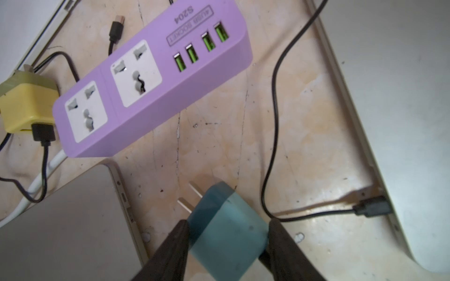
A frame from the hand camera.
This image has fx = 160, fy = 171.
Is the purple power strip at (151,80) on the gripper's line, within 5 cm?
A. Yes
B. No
B
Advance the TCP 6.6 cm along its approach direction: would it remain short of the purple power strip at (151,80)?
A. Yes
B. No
B
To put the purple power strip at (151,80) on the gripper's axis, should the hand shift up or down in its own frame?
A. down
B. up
B
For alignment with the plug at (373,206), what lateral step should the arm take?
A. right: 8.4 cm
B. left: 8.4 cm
A
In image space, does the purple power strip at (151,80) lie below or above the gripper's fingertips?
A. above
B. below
A
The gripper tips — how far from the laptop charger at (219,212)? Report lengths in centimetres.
1.4 cm
